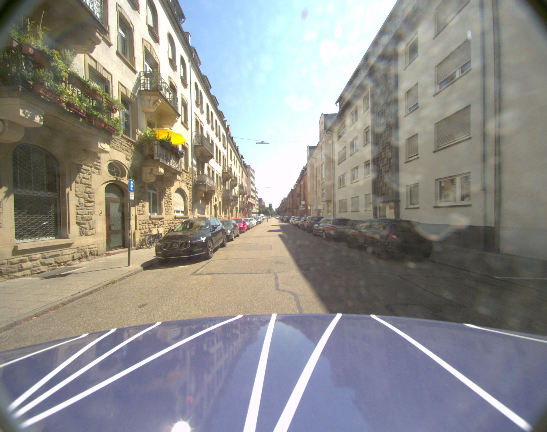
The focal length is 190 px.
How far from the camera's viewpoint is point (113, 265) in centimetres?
696

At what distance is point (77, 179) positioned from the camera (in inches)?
261

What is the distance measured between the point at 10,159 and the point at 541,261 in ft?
50.9

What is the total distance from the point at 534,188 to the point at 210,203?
22.8 m

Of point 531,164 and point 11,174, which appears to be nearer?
point 11,174

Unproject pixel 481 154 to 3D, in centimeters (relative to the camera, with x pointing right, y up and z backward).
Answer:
(810, 250, -753)

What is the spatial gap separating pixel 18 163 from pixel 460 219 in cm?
1552

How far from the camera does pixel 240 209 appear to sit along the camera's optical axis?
147 feet

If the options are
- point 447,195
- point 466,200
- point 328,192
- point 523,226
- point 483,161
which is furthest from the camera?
point 328,192

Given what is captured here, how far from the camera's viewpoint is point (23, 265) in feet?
16.7

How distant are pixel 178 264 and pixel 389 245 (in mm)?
7664

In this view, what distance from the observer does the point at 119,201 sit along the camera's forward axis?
29.0ft

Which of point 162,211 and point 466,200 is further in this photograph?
point 162,211

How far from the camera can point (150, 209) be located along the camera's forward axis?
11.2m

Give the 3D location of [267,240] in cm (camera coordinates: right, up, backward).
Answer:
(-50, -151, -1278)

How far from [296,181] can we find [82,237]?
216 feet

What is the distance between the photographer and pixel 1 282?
4693 mm

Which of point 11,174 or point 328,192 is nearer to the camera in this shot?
point 11,174

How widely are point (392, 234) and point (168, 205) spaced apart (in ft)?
41.6

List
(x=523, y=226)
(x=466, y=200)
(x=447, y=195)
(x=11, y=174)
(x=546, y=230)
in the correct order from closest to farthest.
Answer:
(x=11, y=174), (x=546, y=230), (x=523, y=226), (x=466, y=200), (x=447, y=195)

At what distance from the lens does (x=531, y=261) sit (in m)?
6.20

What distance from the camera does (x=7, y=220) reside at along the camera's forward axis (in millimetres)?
4837

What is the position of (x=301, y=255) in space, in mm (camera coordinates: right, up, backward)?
(1079, -1513, -7825)
